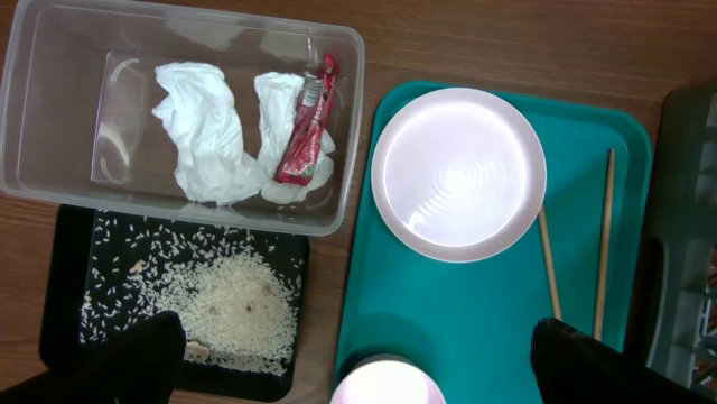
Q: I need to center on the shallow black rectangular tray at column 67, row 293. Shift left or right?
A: The shallow black rectangular tray? left.
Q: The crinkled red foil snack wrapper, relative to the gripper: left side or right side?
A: left
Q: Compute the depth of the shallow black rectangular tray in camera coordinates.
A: Roughly 39.2 centimetres from the viewpoint.
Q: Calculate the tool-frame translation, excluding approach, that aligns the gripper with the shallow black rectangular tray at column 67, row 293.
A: Shift 31.8 centimetres left and 18.8 centimetres down.
